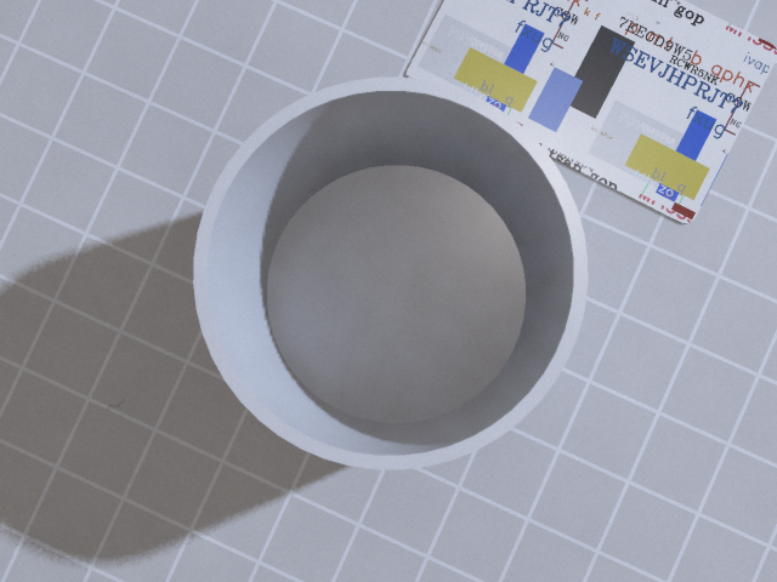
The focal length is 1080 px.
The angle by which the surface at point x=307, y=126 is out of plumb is 2°.
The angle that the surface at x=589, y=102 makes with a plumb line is 90°.
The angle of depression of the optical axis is 86°.
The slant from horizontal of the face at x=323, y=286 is 0°.
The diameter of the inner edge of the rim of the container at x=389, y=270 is 2.9 inches.
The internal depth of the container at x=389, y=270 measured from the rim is 2.5 inches.
